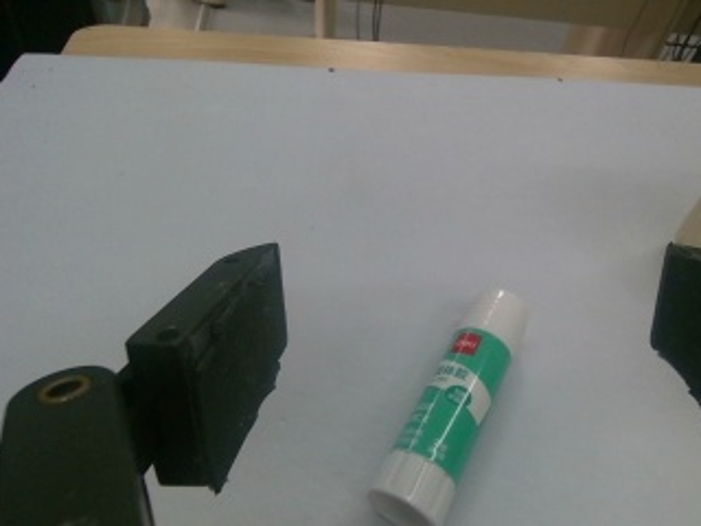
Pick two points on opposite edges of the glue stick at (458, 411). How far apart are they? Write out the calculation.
Actual span ≈ 2.3 cm
Edges: (421, 395), (483, 422)
Apparent span = √((483 − 421)² + (422 − 395)²) = 68 px
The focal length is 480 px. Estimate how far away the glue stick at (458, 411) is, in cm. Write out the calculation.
Distance = focal length × actual span / apparent span = 480 × 2.3 / 68 = 16.2 cm
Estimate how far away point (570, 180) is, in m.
0.314
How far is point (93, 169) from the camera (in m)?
0.248
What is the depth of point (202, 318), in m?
0.068
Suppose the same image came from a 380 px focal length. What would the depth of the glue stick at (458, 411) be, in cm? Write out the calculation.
Distance = focal length × actual span / apparent span = 380 × 2.3 / 68 = 12.9 cm
